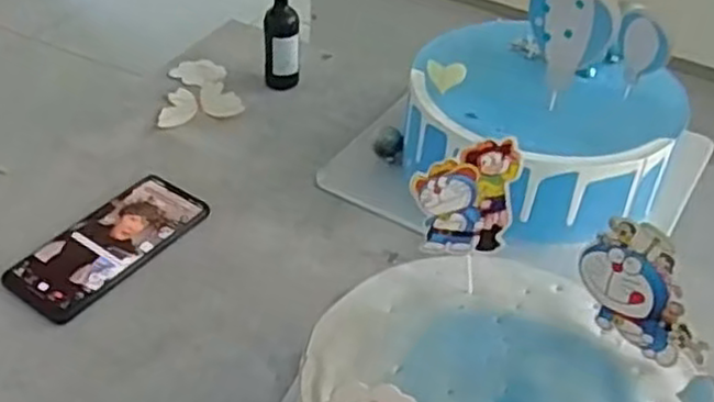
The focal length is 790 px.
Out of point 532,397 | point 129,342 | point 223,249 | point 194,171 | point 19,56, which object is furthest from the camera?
point 19,56

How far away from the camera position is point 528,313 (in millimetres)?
436

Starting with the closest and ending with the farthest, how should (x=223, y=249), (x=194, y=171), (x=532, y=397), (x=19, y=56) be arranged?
(x=532, y=397), (x=223, y=249), (x=194, y=171), (x=19, y=56)

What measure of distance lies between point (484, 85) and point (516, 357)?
0.29 meters

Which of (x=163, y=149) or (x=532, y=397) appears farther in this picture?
(x=163, y=149)

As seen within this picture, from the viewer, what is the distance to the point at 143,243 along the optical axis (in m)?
0.60

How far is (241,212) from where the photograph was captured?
2.115 ft

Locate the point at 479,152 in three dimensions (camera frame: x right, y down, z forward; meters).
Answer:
(0.060, -0.024, 0.395)

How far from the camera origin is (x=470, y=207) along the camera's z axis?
0.41 metres

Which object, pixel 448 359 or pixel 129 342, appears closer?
pixel 448 359

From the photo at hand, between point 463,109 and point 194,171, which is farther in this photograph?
point 194,171

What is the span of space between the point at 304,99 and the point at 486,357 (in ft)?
1.41

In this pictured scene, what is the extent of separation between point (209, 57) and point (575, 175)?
0.43 meters

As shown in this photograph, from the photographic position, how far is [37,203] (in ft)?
2.07

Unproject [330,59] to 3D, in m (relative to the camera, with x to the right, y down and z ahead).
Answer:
(-0.030, -0.151, 0.844)

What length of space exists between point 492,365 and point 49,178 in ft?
1.44

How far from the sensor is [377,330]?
0.42 m

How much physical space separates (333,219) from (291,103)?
17.6cm

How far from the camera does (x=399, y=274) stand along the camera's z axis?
0.45 meters

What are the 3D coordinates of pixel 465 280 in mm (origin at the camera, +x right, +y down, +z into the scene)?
(60, 44, 447)

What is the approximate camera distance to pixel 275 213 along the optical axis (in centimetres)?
64.8

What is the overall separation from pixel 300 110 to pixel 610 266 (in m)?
0.43

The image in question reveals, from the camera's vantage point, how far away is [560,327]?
0.43m
